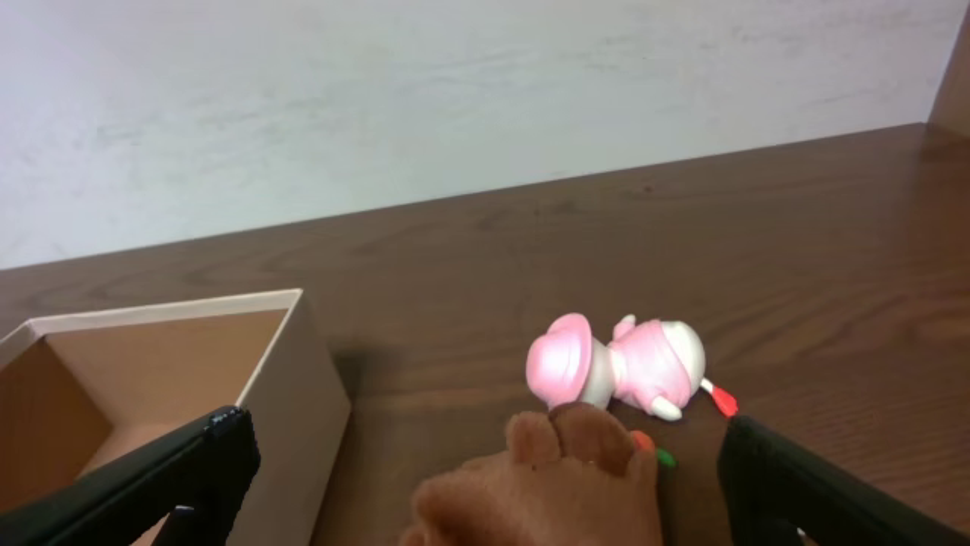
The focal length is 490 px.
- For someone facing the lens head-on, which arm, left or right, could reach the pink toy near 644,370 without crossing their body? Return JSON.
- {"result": "left"}
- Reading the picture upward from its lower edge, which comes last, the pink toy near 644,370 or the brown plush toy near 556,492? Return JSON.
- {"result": "the pink toy"}
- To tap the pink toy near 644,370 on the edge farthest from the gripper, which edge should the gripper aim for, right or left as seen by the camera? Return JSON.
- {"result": "right"}
